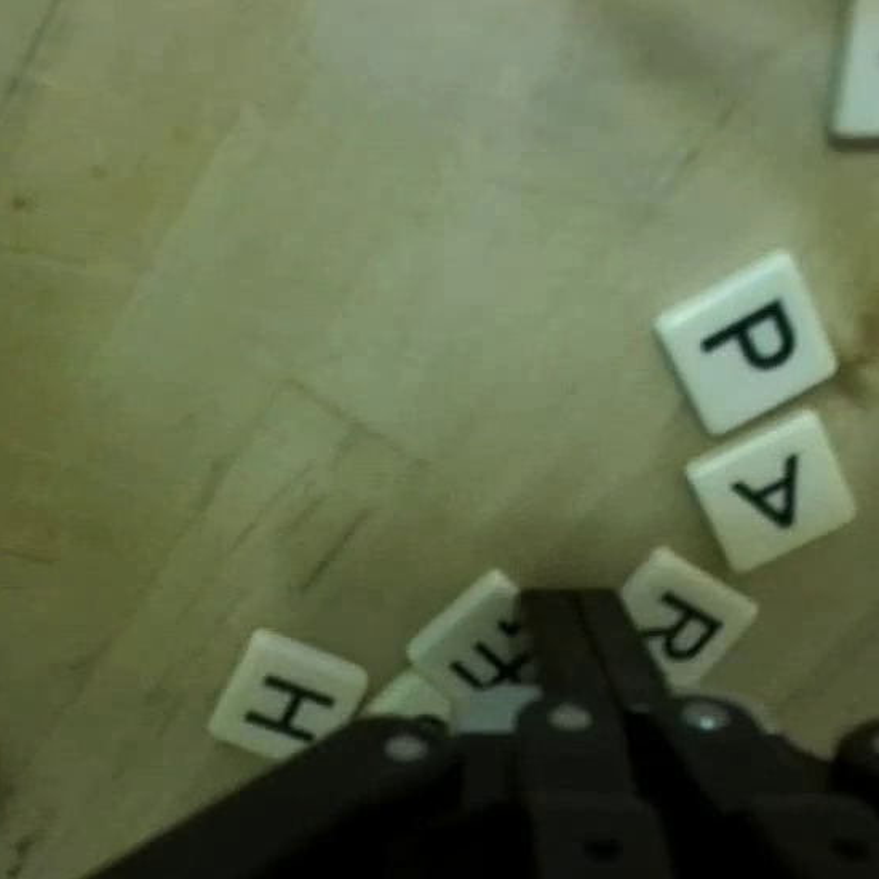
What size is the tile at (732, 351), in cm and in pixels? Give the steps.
Actual size ≈ 1.9 cm
Endpoints: (681, 379), (815, 308)
Size in pixels = √((815 − 681)² + (379 − 308)²) = 152 px
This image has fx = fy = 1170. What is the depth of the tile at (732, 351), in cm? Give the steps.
Depth = focal length × actual size / size in pixels = 1170 × 1.9 / 152 = 14.6 cm
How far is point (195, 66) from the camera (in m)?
0.138
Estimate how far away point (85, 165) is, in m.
0.142
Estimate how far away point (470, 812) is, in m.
0.121
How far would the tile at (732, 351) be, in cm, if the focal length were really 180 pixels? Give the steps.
Depth = focal length × actual size / size in pixels = 180 × 1.9 / 152 = 2.2 cm
